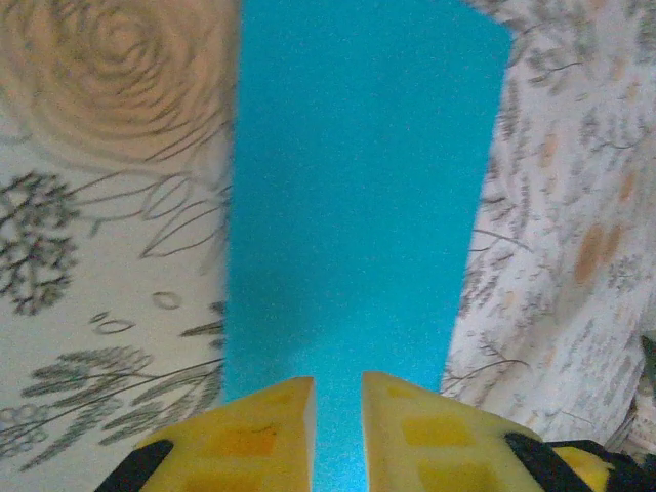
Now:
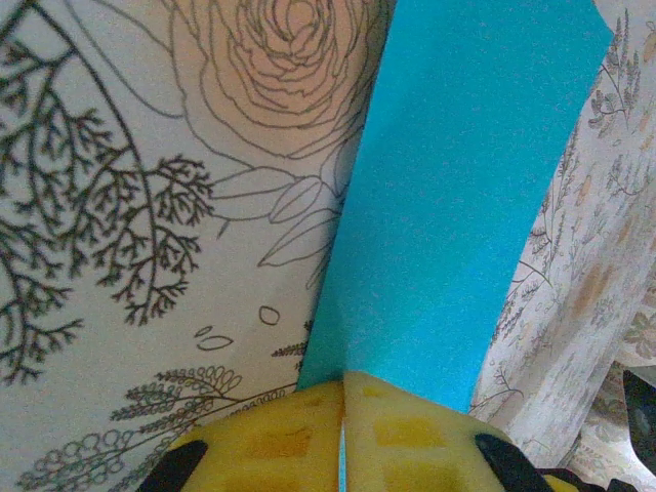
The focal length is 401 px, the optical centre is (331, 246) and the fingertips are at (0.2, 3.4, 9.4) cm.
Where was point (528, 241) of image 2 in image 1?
[481, 209]
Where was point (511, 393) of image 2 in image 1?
[510, 363]
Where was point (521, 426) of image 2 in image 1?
[537, 398]
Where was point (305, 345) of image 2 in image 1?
[218, 325]
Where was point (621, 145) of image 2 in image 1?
[589, 98]
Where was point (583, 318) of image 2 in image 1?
[594, 282]
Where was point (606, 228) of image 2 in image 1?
[596, 186]
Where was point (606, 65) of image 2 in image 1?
[535, 22]
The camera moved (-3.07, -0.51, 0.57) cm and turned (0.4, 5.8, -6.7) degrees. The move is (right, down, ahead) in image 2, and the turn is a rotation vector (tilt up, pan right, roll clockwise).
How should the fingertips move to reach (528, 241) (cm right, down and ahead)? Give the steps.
Same point in image 1: (481, 209)
Lens distortion: small
Without the rotation = (481, 209) rotated by (-0.4, -5.8, 6.7) degrees = (439, 228)
Shift in x = 439 − 528 = -89 px
Pixels from centre = 439 − 331 = 108 px
Depth = (focal length × move right − pixels from centre × move ahead) ÷ shift = (401 × (-3.07) − 108 × 0.57) ÷ (-89) = (-1231.07 − 61.56) ÷ (-89) = -1292.63 ÷ (-89) = 14.5 cm
Right of the camera = (x − centre x) × depth ÷ focal length = (528 − 331) × 14.5 ÷ 401 = 7.1 cm
Down from the camera = (y − centre y) × depth ÷ focal length = (241 − 246) × 14.5 ÷ 401 = -0.2 cm
Offset = (right, down, depth) − fingertips = (7.1, -0.2, 14.5) − (0.2, 3.4, 9.4) = (6.9, -3.6, 5.1) cm
Would the fingertips close on that exact spot? no
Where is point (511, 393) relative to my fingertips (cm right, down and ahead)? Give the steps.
Same point in image 1: (510, 363)
Lens distortion: small
Without the rotation = (510, 363) rotated by (-0.4, -5.8, 6.7) degrees = (449, 379)
Shift in x = 449 − 511 = -62 px
Pixels from centre = 449 − 331 = 118 px
Depth = (focal length × move right − pixels from centre × move ahead) ÷ shift = (401 × (-3.07) − 118 × 0.57) ÷ (-62) = (-1231.07 − 67.26) ÷ (-62) = -1298.33 ÷ (-62) = 20.9 cm
Right of the camera ≈ 9.6 cm
Down from the camera ≈ 7.8 cm
Offset = (right, down, depth) − fingertips = (9.6, 7.8, 20.9) − (0.2, 3.4, 9.4) = (9.4, 4.4, 11.5) cm
Would the fingertips close on that exact spot? no
